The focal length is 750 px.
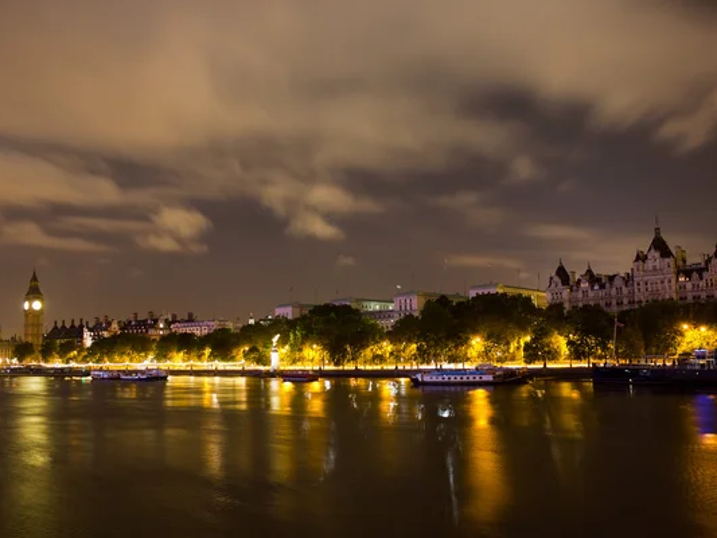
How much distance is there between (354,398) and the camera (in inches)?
2798

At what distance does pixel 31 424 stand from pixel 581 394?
48006 mm

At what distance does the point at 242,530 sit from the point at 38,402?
6092cm

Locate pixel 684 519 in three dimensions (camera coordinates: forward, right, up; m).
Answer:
(23.36, 10.21, -7.88)

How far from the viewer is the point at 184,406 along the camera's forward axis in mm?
66003

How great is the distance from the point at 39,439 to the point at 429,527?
30.4 meters

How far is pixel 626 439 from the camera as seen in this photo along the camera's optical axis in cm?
4043

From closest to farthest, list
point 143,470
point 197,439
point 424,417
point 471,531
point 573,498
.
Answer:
point 471,531 → point 573,498 → point 143,470 → point 197,439 → point 424,417

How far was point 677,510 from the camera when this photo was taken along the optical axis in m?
24.5

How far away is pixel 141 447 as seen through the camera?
132 ft

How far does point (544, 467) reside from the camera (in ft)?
105

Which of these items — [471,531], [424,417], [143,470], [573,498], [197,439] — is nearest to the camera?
[471,531]

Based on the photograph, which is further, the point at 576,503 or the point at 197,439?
the point at 197,439

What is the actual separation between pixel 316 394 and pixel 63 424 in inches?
1229

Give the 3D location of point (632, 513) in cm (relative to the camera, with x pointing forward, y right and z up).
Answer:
(2452, 904, -805)

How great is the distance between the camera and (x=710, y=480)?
28.9 meters

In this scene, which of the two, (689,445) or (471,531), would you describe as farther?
(689,445)

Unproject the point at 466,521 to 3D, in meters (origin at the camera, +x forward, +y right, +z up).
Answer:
(23.39, 3.38, -7.92)

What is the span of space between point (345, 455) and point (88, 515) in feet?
45.3

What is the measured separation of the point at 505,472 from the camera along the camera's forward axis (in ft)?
101

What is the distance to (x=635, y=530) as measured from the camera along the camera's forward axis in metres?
22.5

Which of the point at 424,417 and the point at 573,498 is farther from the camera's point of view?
the point at 424,417

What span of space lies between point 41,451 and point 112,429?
10.2 metres
